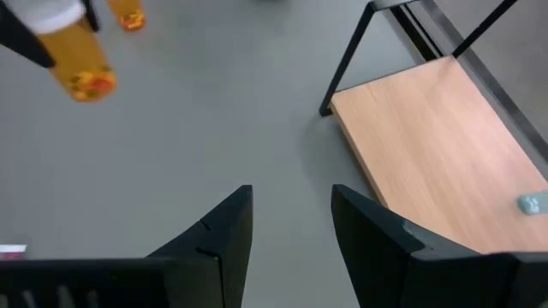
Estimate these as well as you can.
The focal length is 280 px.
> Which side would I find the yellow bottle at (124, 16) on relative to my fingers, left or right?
Left, I think.
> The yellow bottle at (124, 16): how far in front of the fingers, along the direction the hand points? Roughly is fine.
14 in from the fingertips.
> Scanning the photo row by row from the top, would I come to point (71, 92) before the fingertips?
Yes.
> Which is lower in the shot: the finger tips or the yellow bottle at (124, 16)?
The finger tips are lower in the shot.
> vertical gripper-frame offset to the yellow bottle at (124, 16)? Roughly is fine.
That's 4 in up, gripper frame.
